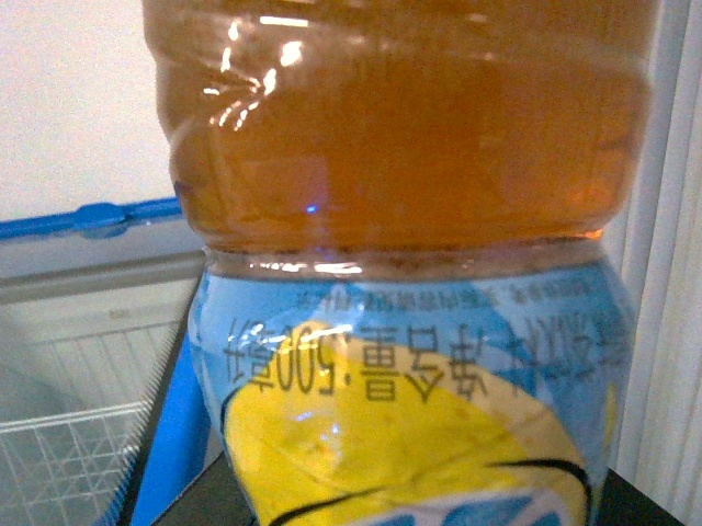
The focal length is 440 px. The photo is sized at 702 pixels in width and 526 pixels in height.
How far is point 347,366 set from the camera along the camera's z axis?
7.8 centimetres

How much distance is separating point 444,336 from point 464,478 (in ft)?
0.093

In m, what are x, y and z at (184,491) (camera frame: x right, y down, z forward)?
(-0.023, 0.031, 0.060)

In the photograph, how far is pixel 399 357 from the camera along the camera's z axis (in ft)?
0.260

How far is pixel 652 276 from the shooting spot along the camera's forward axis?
1.489 feet

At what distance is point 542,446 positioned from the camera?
69 millimetres

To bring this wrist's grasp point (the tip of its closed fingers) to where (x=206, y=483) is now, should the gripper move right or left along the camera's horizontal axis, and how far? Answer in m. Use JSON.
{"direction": "left", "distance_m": 0.028}

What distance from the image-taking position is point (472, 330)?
97mm

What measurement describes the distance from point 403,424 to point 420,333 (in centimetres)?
2.3

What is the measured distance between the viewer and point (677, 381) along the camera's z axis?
1.504 ft

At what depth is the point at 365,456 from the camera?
0.215 ft

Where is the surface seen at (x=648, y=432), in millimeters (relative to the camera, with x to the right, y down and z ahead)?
(351, 194, 511)

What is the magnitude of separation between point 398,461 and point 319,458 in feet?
0.039

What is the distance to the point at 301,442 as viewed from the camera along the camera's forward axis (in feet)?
0.223

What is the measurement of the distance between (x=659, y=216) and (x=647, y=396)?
21.4 cm

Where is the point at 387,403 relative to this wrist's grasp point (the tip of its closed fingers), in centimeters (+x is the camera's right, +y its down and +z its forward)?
(-0.2, -0.1, -3.0)

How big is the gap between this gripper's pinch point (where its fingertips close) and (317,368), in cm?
2.6

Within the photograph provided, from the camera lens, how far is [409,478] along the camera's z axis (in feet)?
0.212

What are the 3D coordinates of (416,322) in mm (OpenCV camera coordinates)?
(13, 11, 90)

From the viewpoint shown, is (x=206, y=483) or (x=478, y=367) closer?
(x=206, y=483)

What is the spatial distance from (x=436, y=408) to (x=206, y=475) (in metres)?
0.036
